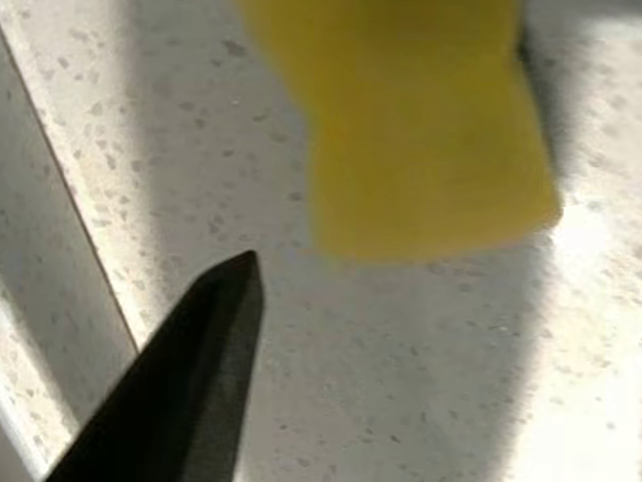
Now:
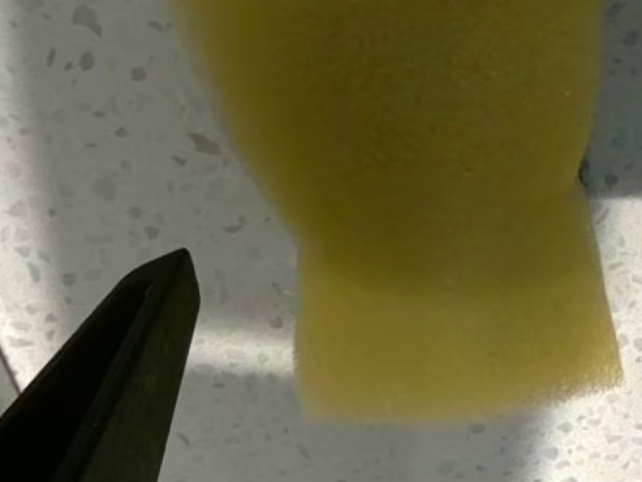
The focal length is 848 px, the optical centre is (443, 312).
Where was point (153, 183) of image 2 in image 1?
[197, 82]
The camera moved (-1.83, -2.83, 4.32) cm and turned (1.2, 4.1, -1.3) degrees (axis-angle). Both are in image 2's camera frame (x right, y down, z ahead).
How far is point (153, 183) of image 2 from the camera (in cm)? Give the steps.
Same point in image 1: (197, 82)
Lens distortion: small
Corrected for the turn = (197, 82) rotated by (-1.2, -4.1, 1.3) degrees = (137, 89)
Parallax in y = 89 - 183 = -94 px
Pixels from centre = 89 - 312 = -223 px
Depth = (focal length * move down - pixels from centre * move ahead) / parallax = (848 * (-2.83) - (-223) * 4.32) / (-94) = (-2399.84 - (-963.36)) / (-94) = -1436.48 / (-94) = 15.3 cm
